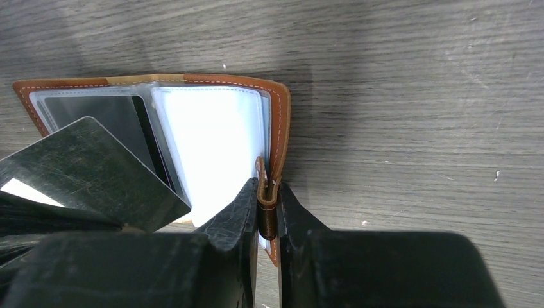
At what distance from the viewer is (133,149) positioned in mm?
155

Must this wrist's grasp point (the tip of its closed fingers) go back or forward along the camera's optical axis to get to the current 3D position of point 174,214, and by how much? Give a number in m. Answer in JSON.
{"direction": "forward", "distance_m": 0.029}

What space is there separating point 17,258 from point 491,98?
0.690ft

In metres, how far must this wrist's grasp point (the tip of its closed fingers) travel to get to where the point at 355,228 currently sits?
0.05

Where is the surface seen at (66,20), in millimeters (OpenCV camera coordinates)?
(-106, -69, 141)

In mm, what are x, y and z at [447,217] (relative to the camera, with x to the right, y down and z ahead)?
(83, 30, 132)

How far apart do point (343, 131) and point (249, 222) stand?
6.2 centimetres

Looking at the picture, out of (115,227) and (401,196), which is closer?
(401,196)

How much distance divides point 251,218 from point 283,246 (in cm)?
2.0

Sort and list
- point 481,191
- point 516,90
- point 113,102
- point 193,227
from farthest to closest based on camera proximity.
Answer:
point 193,227 → point 113,102 → point 481,191 → point 516,90

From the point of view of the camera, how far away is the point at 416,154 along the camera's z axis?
12.0cm

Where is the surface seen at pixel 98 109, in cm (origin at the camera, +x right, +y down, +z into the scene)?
(-9.3, -2.4, 14.6)

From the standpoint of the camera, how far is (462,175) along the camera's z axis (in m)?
0.12

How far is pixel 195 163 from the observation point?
0.16 m

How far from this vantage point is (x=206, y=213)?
182mm

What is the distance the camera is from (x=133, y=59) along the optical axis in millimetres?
141

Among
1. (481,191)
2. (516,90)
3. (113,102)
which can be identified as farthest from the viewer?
(113,102)

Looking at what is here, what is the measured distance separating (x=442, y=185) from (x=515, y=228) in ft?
0.12

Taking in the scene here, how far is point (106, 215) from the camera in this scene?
15.4 cm

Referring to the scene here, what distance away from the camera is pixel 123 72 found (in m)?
0.15

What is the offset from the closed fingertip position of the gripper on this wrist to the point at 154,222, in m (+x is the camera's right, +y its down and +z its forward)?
(-0.072, 0.026, 0.024)

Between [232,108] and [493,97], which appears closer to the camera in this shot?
[493,97]

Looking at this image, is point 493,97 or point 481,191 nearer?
point 493,97

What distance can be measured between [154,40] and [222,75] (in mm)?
38

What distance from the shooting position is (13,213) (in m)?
0.12

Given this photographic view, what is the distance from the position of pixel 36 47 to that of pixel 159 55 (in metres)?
0.08

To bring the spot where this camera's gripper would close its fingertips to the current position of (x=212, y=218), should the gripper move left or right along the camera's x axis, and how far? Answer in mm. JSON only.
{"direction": "left", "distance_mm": 17}
